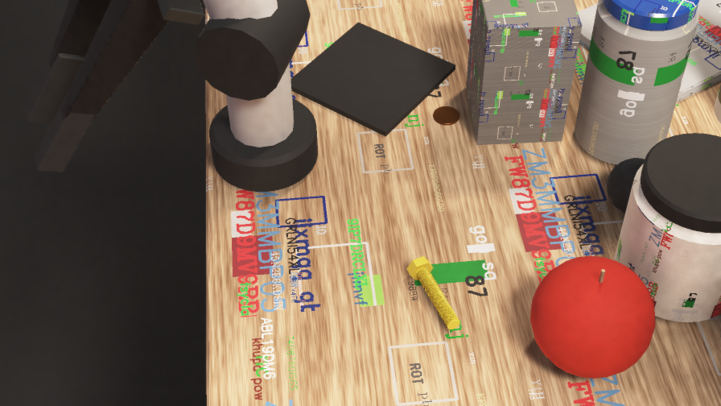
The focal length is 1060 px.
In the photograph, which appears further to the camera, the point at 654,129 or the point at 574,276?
the point at 654,129

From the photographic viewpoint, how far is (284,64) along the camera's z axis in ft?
2.452

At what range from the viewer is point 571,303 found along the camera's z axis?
66.6 cm

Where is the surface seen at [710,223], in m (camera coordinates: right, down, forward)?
(0.219, 0.013, 0.664)

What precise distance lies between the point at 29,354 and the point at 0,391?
6.5 centimetres

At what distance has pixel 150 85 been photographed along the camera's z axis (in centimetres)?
185.0

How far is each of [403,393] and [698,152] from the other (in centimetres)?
25.1

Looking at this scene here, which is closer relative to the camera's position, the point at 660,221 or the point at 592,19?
the point at 660,221

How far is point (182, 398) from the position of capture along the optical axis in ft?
4.633

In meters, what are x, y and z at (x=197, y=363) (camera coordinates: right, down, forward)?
(-0.222, 0.219, 1.450)

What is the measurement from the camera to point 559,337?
2.196 ft

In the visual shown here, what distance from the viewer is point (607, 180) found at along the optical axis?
0.800 metres

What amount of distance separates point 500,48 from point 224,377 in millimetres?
312

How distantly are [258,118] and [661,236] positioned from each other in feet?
0.992

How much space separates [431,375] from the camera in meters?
0.711

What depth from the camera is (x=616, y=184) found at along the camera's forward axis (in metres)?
0.787

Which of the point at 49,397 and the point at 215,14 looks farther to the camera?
the point at 49,397

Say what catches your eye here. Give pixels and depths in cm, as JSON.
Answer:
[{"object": "box", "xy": [521, 68], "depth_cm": 80.7}, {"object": "bolt", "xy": [433, 291], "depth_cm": 74.6}, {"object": "tile", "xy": [371, 78], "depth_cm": 91.4}, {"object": "coin", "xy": [446, 115], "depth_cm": 88.5}]
